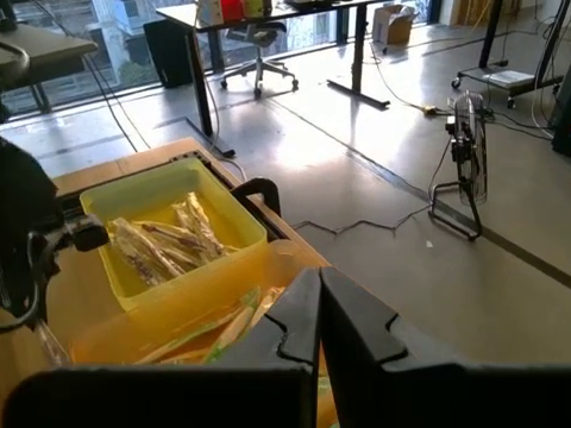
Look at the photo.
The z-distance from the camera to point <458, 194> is 2.05 m.
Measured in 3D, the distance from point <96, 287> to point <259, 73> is 3.24 m.
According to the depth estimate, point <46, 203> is 0.30 m from the camera.
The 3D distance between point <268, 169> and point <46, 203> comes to 2.08 m.
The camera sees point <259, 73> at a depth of 3.44 m.
